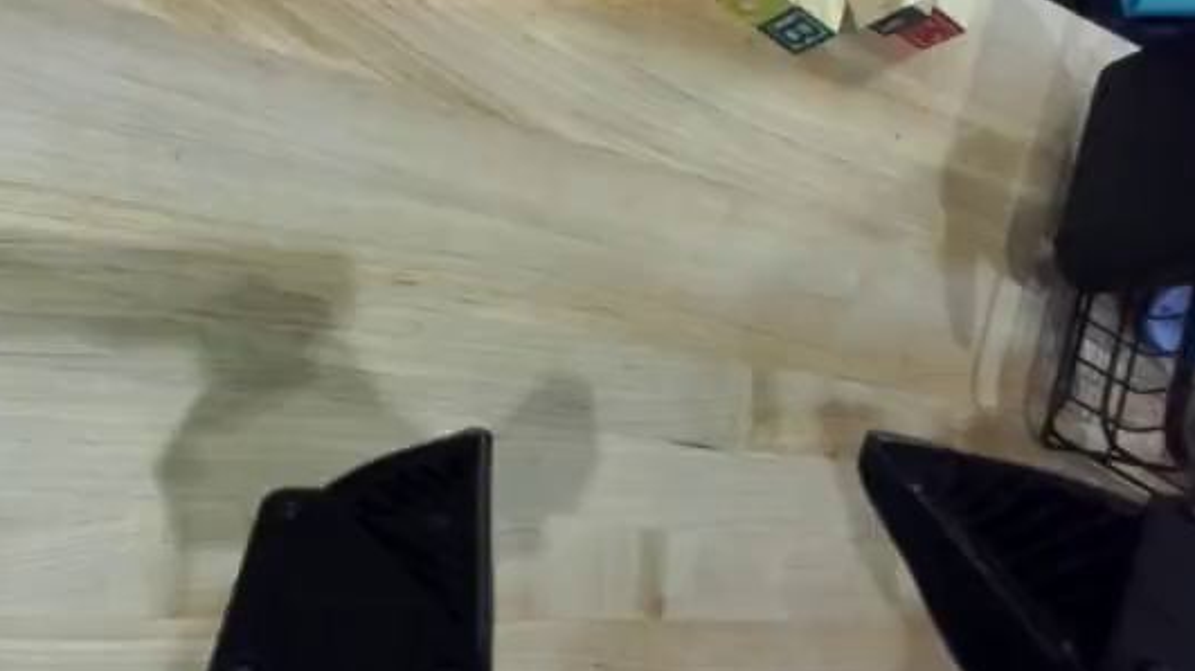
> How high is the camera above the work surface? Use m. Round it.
0.34
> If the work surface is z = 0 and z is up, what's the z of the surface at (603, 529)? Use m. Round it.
0.00
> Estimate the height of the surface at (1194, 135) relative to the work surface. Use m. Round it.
0.10
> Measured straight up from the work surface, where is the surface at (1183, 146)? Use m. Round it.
0.10
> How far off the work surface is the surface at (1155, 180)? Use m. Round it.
0.09
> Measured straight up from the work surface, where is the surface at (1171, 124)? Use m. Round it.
0.09
